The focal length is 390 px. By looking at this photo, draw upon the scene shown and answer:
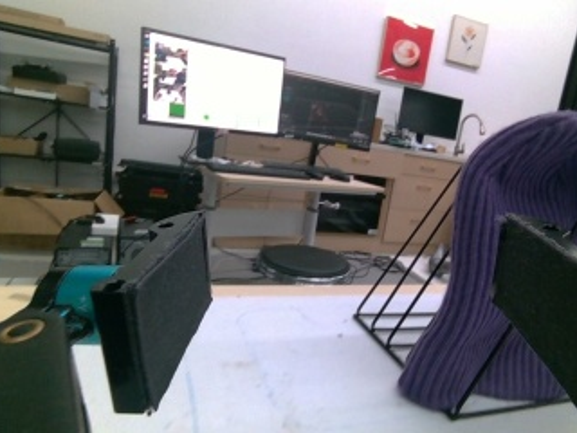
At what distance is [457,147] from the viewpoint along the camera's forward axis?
3553 millimetres

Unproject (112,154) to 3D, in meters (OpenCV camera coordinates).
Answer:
(-1.245, -0.443, 2.863)

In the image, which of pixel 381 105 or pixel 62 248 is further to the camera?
pixel 381 105

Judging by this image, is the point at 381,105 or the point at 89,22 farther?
the point at 381,105

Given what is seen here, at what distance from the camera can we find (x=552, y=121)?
10.04 inches

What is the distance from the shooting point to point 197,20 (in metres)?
2.914

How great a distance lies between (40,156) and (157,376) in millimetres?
3064

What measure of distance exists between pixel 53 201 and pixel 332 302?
2.194 meters

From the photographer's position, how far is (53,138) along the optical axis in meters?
2.925

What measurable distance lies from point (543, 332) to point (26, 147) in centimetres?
310.9

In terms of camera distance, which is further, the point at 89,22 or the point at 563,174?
the point at 89,22

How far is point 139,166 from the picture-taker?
2.688 m

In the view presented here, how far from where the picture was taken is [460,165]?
318.4 centimetres

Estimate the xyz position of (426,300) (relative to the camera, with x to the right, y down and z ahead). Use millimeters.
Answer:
(176, 107, 487)

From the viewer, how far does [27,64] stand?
105.24 inches

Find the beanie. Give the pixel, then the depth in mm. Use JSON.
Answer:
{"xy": [480, 248], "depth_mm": 257}

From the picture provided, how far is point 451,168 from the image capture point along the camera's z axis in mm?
3169

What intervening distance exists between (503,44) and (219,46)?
10.501 feet
